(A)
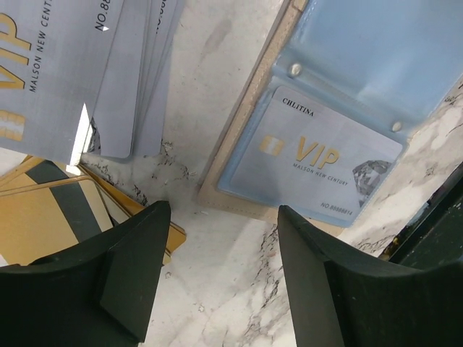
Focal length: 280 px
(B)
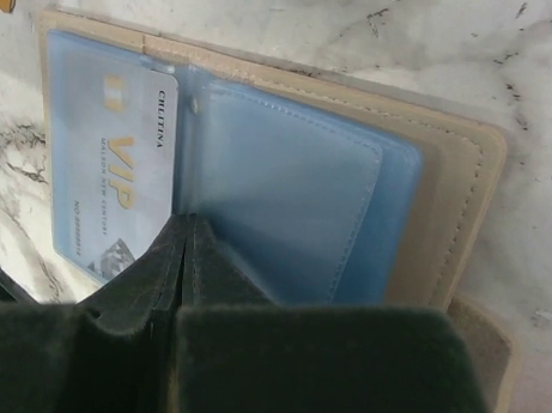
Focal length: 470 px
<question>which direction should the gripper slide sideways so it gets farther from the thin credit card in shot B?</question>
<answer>right</answer>
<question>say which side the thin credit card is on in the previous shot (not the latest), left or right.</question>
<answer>right</answer>
